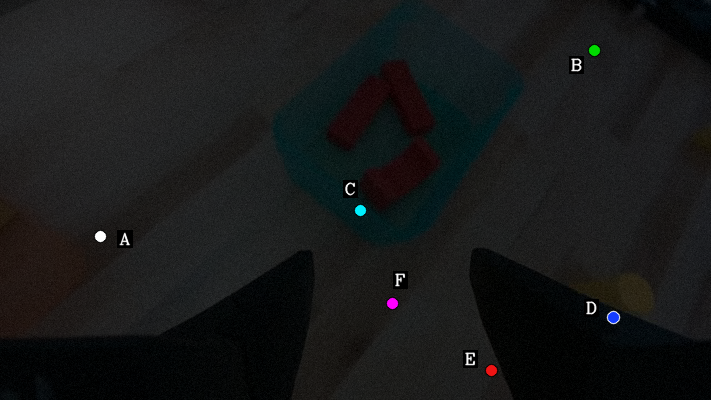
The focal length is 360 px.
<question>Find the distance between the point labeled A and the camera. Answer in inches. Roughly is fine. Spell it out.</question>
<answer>ten inches</answer>
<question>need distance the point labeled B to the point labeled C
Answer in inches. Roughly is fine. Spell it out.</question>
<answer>fifteen inches</answer>
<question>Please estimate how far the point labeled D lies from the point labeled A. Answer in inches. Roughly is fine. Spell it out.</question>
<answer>twelve inches</answer>
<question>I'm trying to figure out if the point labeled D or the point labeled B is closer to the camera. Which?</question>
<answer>the point labeled D</answer>
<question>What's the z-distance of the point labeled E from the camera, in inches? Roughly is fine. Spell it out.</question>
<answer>eleven inches</answer>
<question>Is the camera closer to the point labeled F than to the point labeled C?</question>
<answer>nope</answer>
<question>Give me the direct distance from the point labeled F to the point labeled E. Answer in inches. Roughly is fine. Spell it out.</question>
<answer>four inches</answer>
